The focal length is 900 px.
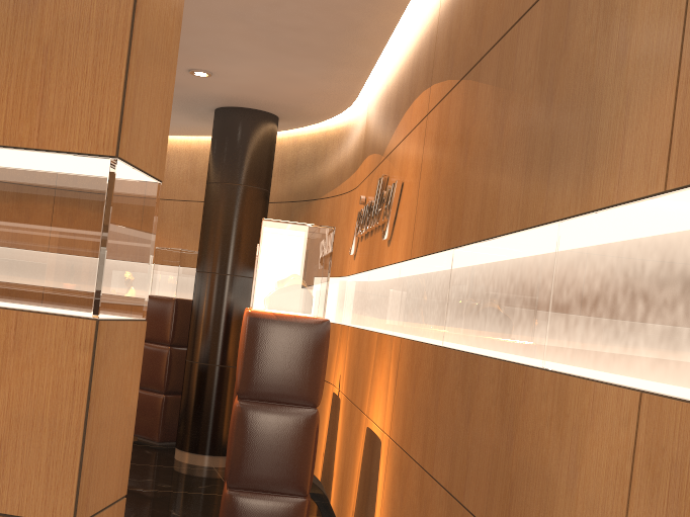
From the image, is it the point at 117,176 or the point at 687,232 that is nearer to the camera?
the point at 687,232

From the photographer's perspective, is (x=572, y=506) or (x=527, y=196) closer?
(x=572, y=506)

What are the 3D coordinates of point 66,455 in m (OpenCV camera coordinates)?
(-0.69, 0.49, 2.15)

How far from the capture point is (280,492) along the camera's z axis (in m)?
4.78

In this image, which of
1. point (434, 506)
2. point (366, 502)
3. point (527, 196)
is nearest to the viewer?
point (527, 196)

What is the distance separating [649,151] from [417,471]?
2.19m

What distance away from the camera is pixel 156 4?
2374 mm

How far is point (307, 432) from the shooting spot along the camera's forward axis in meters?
4.80

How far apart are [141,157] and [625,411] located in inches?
53.3

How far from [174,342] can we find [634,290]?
24.2 ft

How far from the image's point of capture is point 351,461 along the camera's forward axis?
584 cm

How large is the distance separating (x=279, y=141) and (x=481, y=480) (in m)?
6.86

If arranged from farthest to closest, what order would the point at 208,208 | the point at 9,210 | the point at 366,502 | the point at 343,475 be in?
1. the point at 208,208
2. the point at 343,475
3. the point at 366,502
4. the point at 9,210

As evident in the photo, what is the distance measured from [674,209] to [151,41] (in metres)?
1.36

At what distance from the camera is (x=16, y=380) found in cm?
218

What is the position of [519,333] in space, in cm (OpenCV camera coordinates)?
(52, 22, 270)

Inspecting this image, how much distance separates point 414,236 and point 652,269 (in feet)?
9.00

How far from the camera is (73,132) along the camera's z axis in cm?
221

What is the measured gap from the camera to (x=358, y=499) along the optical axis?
5.34 meters

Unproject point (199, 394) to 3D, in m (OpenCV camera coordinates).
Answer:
(-1.33, 1.24, 8.11)

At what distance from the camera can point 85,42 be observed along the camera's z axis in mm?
2226

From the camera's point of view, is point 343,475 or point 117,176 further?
point 343,475

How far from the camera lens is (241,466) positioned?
475 centimetres
